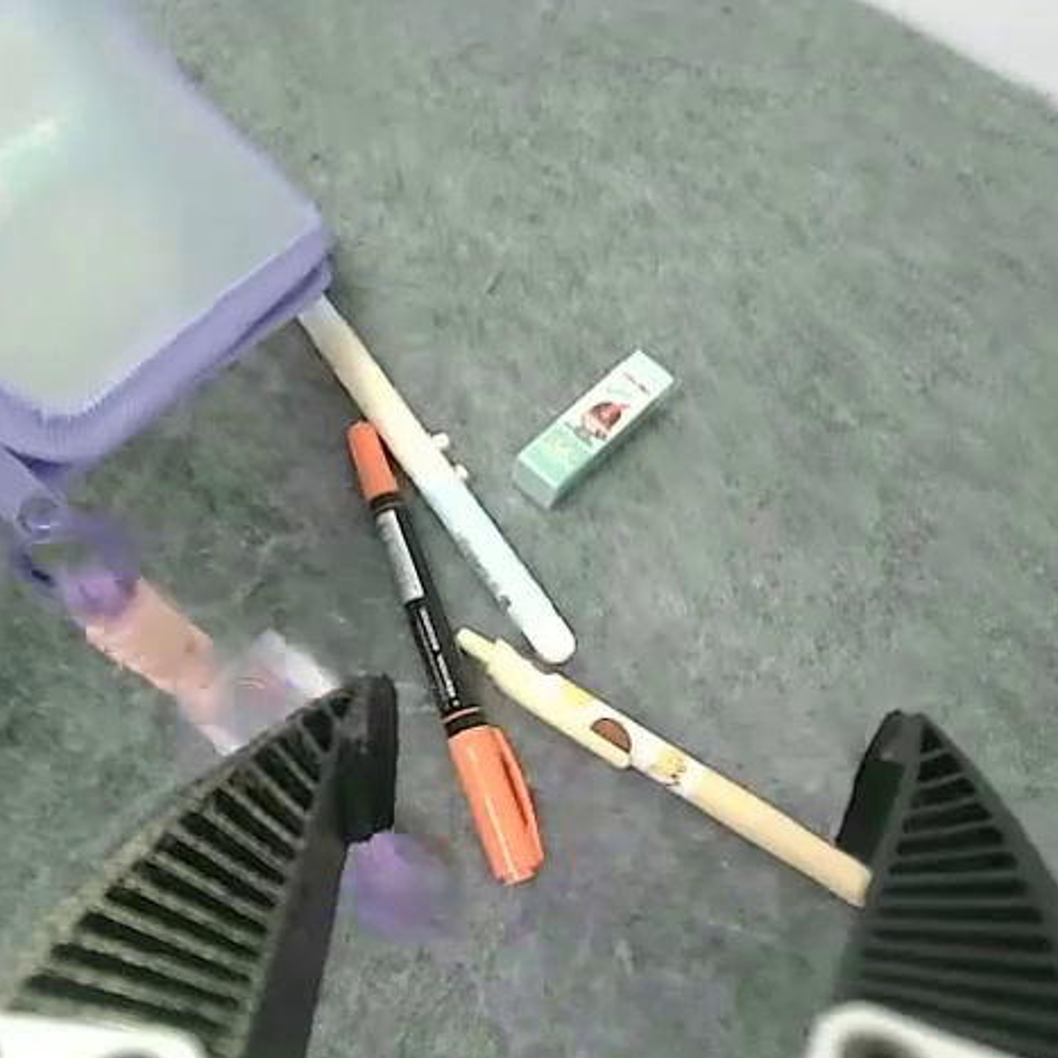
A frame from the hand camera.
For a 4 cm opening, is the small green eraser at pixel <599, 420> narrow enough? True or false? true
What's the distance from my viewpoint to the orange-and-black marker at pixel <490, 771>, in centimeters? 27 cm
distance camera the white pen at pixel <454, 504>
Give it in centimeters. 31 cm
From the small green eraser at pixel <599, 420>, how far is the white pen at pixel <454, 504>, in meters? 0.05 m
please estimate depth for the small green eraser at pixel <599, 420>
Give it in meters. 0.32 m
